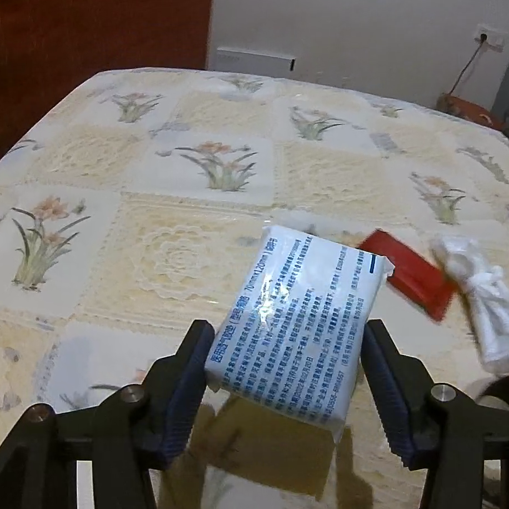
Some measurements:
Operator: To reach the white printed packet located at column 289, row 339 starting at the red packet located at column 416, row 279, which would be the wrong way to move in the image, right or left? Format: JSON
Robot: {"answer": "right"}
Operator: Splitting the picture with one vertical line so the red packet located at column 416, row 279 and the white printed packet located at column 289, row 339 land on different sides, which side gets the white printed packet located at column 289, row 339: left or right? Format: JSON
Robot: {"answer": "left"}
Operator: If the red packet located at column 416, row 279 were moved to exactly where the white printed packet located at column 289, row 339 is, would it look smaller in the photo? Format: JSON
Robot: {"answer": "no"}
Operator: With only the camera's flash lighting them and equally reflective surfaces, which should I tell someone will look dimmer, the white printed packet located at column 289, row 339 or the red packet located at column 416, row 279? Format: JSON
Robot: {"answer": "the red packet"}
